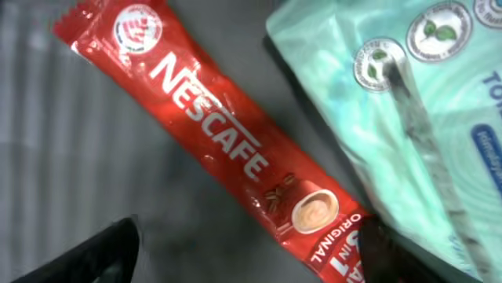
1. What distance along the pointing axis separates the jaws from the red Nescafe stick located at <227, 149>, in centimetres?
1.2 cm.
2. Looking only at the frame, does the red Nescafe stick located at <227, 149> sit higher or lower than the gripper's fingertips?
Higher.
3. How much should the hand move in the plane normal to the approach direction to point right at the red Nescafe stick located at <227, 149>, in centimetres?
0.8 cm left, 2.9 cm up.
